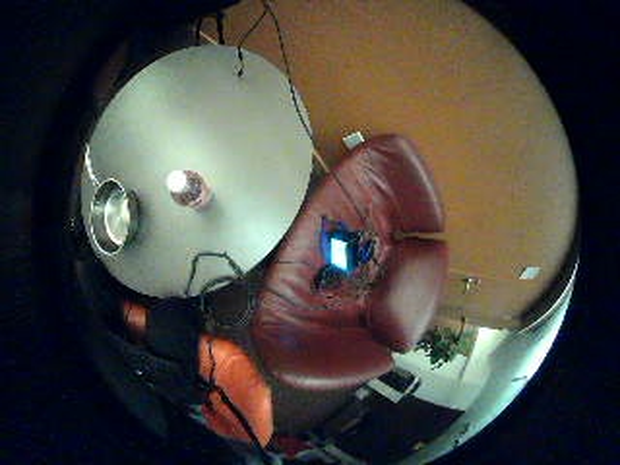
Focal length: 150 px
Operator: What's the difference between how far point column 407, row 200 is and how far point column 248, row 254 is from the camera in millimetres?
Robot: About 222 millimetres further away.
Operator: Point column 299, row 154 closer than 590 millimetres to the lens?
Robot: yes
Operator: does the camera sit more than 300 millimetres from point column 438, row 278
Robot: yes
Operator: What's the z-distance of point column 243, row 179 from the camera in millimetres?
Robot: 379 millimetres.
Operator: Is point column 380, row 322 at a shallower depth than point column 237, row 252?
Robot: no
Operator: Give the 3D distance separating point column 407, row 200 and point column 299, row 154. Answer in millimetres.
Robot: About 527 millimetres.
